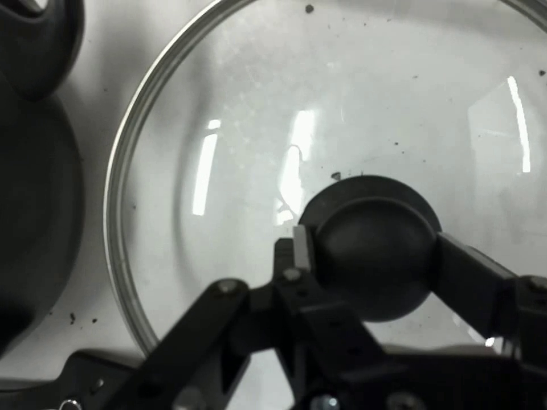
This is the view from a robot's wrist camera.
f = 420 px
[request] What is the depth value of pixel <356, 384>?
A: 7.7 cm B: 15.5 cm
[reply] A
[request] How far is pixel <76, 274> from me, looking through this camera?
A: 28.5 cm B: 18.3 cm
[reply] A
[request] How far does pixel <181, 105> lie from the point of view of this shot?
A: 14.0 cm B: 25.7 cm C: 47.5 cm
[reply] B
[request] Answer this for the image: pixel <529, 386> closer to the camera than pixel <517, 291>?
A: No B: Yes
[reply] B
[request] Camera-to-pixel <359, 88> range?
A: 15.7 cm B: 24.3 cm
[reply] B
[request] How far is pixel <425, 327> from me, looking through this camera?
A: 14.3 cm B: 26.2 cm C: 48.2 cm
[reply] B
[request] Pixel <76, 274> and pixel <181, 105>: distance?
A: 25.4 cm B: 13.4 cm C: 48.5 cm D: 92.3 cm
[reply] B
